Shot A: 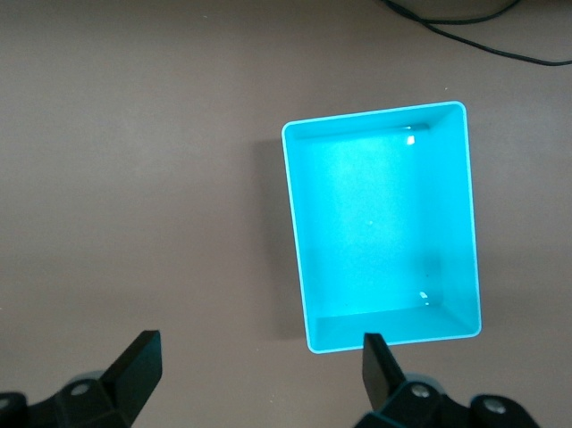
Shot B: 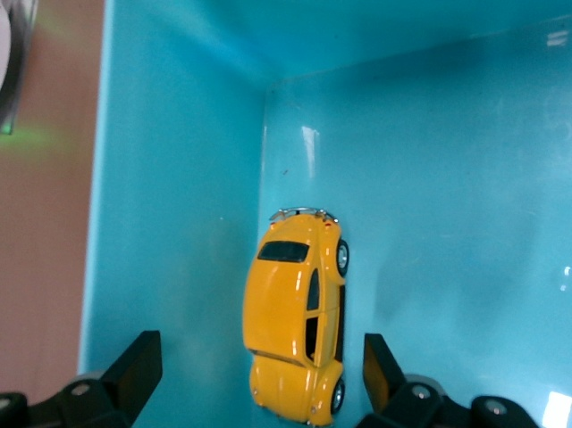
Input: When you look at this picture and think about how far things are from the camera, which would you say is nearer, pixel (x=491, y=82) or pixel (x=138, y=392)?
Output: pixel (x=138, y=392)
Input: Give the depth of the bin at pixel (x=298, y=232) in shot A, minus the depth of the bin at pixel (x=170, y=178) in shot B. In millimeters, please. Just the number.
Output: 336
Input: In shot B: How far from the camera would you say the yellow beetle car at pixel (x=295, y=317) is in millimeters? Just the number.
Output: 157
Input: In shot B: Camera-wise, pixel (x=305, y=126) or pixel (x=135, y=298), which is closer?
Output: pixel (x=135, y=298)
